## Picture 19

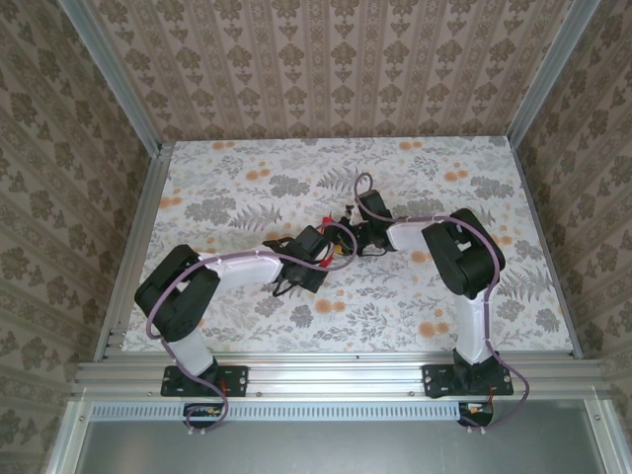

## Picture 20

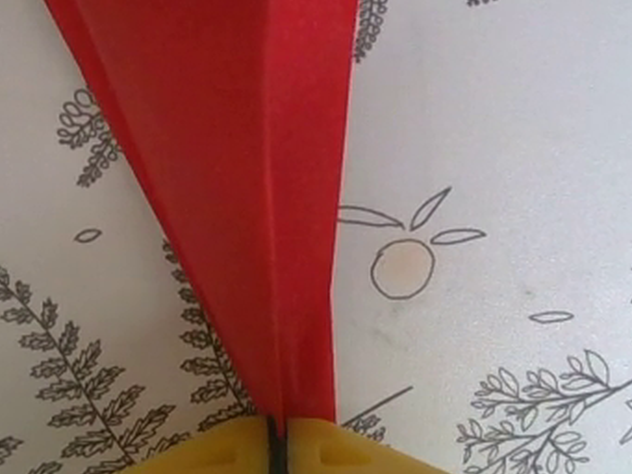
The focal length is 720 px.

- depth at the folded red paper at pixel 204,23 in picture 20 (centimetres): 8.8
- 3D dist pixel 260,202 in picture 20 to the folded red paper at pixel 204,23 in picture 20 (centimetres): 2.4
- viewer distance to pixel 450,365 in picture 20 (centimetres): 9.9
